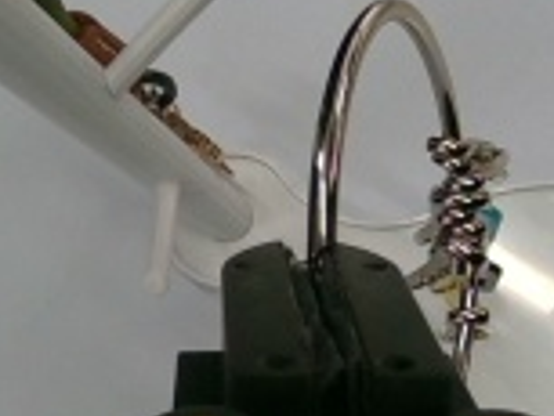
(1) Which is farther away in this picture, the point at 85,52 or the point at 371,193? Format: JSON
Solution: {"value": "point at 371,193"}
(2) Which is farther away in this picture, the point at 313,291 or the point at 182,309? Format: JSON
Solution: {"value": "point at 182,309"}
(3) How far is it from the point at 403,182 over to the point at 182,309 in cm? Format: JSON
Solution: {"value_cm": 10.6}
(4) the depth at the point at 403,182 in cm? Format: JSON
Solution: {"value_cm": 32.2}
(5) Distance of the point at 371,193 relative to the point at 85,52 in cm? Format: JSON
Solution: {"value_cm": 15.7}
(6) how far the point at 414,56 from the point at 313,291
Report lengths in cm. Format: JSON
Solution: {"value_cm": 23.8}
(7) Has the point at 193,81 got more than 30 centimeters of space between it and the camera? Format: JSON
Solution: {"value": true}
